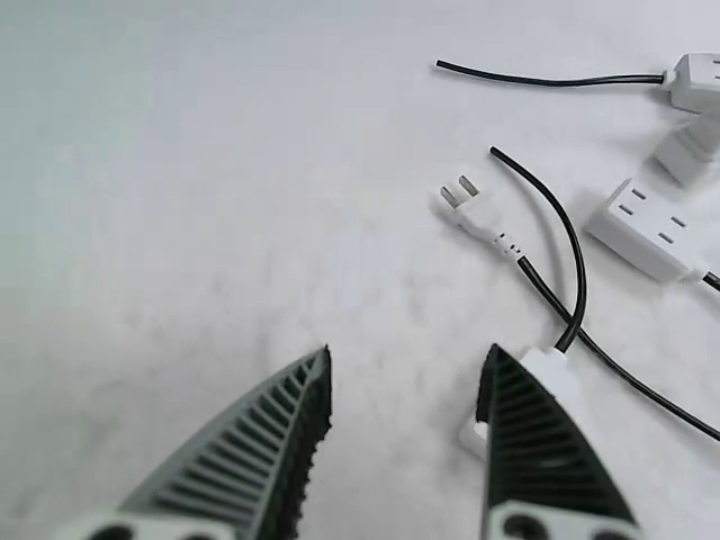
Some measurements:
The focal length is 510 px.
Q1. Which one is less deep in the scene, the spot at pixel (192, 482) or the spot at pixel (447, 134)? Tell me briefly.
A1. The spot at pixel (192, 482) is closest.

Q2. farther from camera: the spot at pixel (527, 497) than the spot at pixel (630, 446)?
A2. No.

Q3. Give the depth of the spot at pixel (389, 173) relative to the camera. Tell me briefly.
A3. Looks like 23.6 cm.

